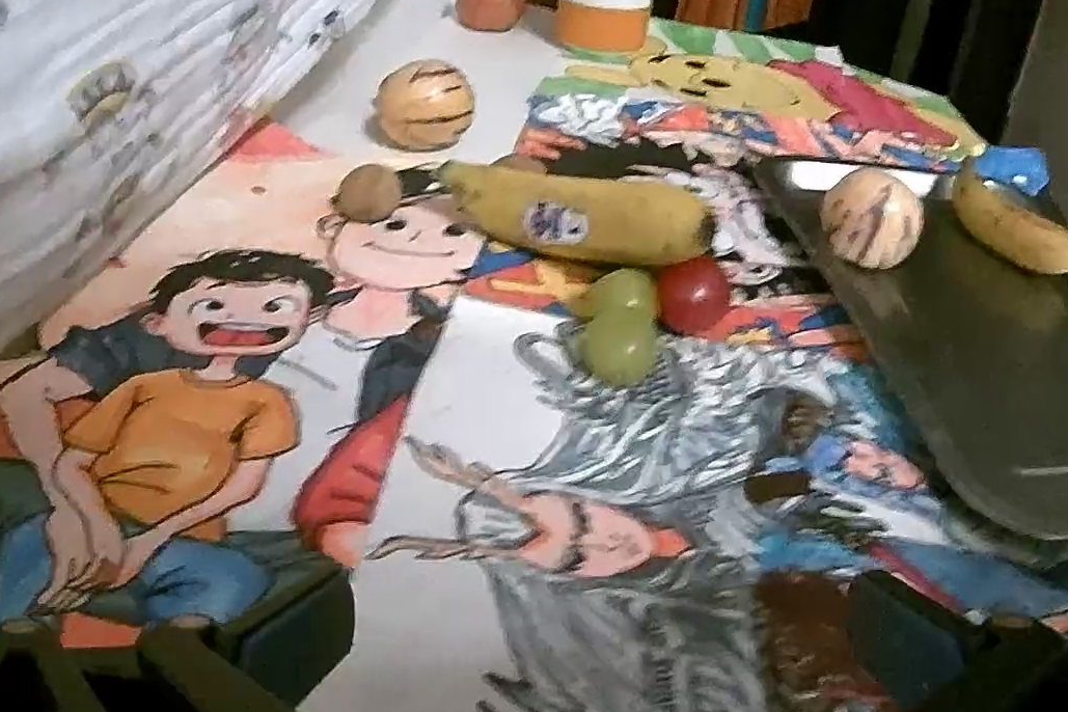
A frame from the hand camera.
If the image were wrongly displayed as its mirror image, which way would one look from the banana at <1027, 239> to find the red fruit at <692, 291>, right or left?
Right.
Which side of the banana do I nudge, left or right, so it ends up closer to the middle of the image?
Right.
Scanning this image left to right, as in English, would you reach the metal tray at <1061, 412> after or before the centre?
After.
